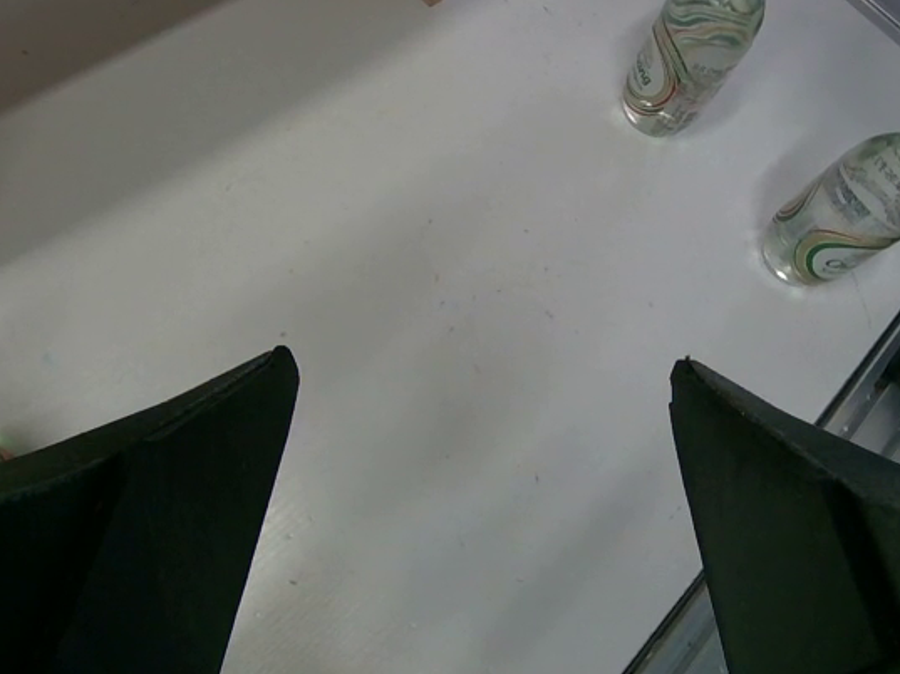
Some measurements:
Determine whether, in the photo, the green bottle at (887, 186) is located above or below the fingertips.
Above.

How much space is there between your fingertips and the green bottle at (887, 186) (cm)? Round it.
Roughly 34 centimetres.

